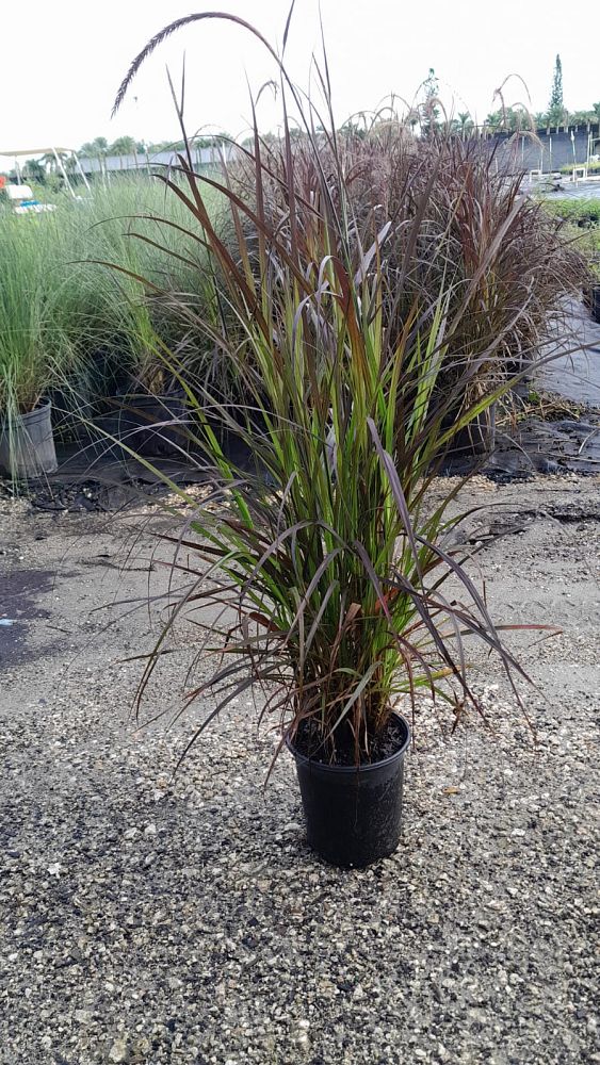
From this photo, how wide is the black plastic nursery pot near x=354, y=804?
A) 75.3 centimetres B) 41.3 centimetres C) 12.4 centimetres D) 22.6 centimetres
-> D) 22.6 centimetres
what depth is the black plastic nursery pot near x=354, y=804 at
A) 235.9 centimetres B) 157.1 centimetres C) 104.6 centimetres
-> A) 235.9 centimetres
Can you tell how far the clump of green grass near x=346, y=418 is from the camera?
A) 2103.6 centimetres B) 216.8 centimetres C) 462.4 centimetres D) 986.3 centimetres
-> B) 216.8 centimetres
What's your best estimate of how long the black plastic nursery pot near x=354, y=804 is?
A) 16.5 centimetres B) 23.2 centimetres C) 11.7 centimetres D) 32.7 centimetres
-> D) 32.7 centimetres
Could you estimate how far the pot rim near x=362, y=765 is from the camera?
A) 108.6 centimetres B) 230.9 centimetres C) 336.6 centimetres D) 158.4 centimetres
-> B) 230.9 centimetres
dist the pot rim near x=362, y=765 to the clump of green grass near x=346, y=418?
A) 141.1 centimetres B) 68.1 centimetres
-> B) 68.1 centimetres
